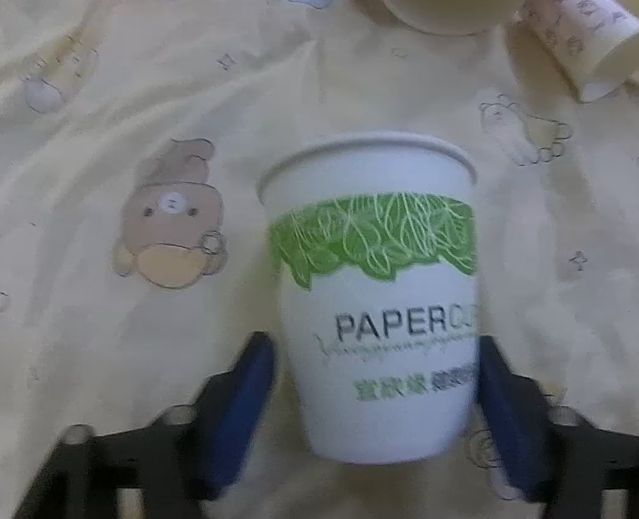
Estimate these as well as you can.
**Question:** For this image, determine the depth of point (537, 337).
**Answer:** 0.140 m from the camera.

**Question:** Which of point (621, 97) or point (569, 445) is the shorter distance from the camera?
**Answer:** Pretty sure it's point (569, 445).

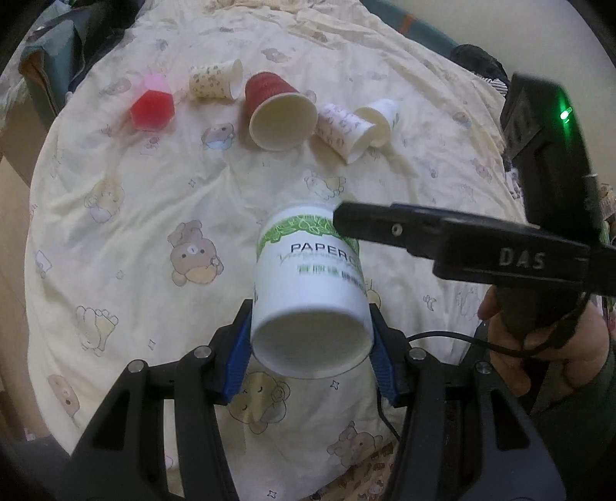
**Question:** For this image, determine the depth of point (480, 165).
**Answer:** 0.432 m from the camera.

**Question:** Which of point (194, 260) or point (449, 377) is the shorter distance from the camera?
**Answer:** Pretty sure it's point (449, 377).

